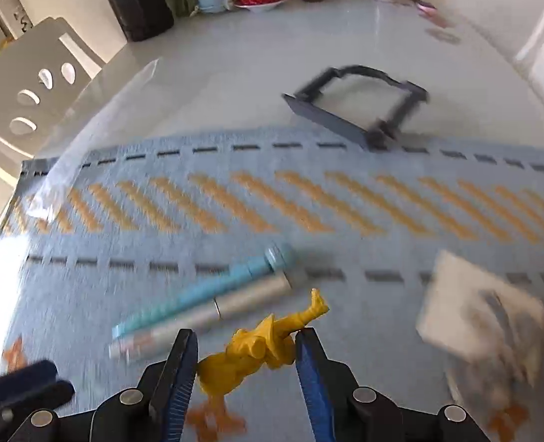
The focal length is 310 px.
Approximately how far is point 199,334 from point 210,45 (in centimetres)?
46.8

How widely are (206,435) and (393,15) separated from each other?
722 mm

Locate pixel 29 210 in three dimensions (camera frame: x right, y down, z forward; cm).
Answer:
(-29.1, -2.3, 28.9)

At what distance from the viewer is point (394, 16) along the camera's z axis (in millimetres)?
490

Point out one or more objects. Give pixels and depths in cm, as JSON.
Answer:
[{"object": "blue woven mat", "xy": [190, 214], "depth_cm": 24.6}, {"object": "white card", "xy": [479, 305], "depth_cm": 17.4}]

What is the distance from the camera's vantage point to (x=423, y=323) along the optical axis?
0.17 m

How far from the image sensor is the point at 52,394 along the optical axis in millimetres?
123

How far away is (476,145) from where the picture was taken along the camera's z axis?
25.9cm

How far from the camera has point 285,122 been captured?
299 mm

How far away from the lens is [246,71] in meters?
0.38

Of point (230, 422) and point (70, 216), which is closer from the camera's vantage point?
point (230, 422)

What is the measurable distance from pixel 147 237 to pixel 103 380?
0.393 ft

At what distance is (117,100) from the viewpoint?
1.092ft

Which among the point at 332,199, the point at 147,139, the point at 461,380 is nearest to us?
the point at 461,380

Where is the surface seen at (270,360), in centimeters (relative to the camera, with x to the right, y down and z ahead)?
(0.0, 5.2, 10.8)

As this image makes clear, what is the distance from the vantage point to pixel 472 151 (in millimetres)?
254

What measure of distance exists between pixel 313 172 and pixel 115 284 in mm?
186

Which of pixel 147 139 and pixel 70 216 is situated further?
pixel 147 139
